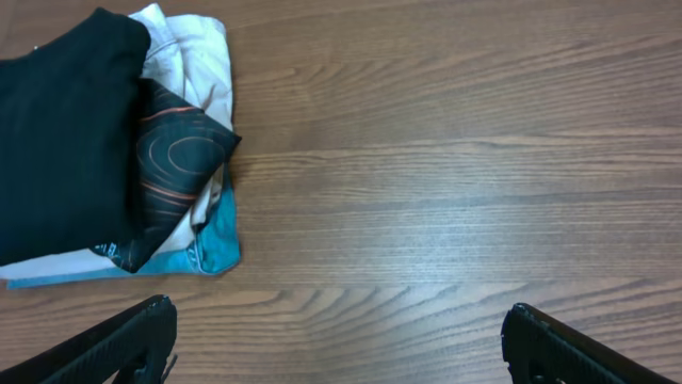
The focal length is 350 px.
In this image, the depth of the surface at column 646, row 86 is roughly 0.395 meters.
The image puts the surface at column 551, row 236 at a depth of 0.355 meters.
By my estimate, the surface at column 106, row 233 is 0.271 meters from the camera.
Weighing the surface at column 453, row 309 against the surface at column 320, row 152 for camera distance, the nearer is the surface at column 453, row 309.
